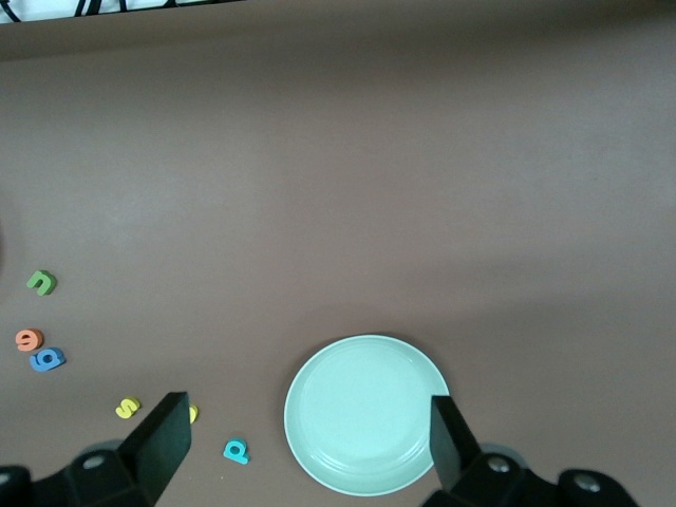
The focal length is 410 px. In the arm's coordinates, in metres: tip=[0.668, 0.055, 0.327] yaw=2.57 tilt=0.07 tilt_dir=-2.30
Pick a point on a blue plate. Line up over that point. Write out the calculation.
Blue plate: at (357, 398)
Where the gripper would land: (326, 293)
Gap right in the image ≈ 0.038 m
Gap up in the image ≈ -0.130 m
Image right, in the arm's axes = (cos(yaw), sin(yaw)) = (cos(2.57), sin(2.57)) = (-0.841, 0.541)
Image up, in the arm's axes = (-sin(yaw), cos(yaw)) = (-0.541, -0.841)
Move = gap right × image right + gap up × image up = 0.038 × (-0.841, 0.541) + (-0.130) × (-0.541, -0.841) = (0.038, 0.130) m
Goal = tip + move = (0.668, 0.055) + (0.038, 0.130) = (0.706, 0.185) m
Distance to move = √(0.038² + 0.130²) = 0.135 m
Lined up before the move (within 0.02 m)? 0.135 ≥ 0.02, so no
